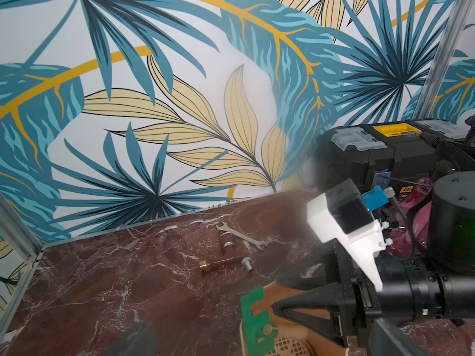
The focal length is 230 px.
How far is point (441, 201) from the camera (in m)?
0.18
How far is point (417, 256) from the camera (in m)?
0.22
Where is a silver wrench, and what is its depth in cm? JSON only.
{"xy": [260, 244], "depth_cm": 56.1}
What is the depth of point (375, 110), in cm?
74.3
